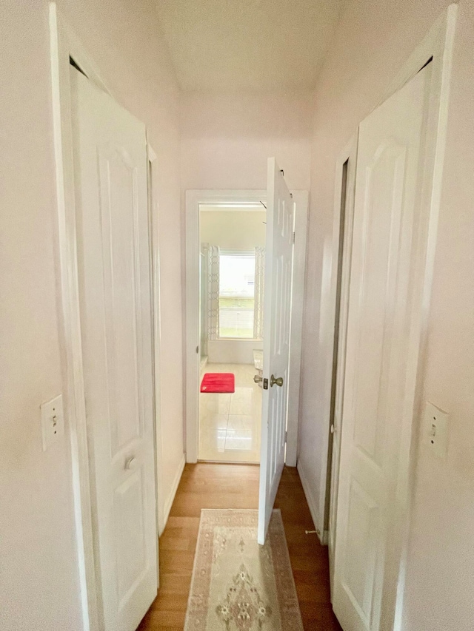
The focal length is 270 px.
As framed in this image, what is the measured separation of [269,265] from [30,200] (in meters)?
0.91

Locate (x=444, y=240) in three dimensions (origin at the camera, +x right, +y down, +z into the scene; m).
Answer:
(0.53, -0.19, 0.68)

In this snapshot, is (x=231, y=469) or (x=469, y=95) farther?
(x=231, y=469)

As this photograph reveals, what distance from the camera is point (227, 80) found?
1741 millimetres

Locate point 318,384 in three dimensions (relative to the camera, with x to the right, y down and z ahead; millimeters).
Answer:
(501, 422, 1624)

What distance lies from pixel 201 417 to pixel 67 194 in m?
2.62

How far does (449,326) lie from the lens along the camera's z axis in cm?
66

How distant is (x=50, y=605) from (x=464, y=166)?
4.99 feet

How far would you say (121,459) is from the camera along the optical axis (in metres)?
0.98

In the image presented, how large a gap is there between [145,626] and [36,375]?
1288mm

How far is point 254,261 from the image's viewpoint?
15.8 ft

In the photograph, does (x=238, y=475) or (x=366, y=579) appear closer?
(x=366, y=579)

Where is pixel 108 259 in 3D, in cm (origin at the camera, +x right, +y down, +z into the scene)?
(-42, -19, 87)

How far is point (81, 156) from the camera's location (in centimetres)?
76

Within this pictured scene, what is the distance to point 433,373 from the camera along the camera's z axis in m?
0.71

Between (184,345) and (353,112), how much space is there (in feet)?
5.69

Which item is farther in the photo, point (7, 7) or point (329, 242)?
point (329, 242)

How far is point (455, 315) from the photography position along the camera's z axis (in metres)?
0.64

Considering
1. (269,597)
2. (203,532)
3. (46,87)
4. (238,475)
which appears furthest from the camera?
(238,475)

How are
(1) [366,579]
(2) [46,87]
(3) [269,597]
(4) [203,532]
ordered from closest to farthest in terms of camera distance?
1. (2) [46,87]
2. (1) [366,579]
3. (3) [269,597]
4. (4) [203,532]

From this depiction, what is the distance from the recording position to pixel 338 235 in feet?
4.38

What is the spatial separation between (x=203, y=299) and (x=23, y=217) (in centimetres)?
416

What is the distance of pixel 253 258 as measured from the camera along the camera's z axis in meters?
4.82
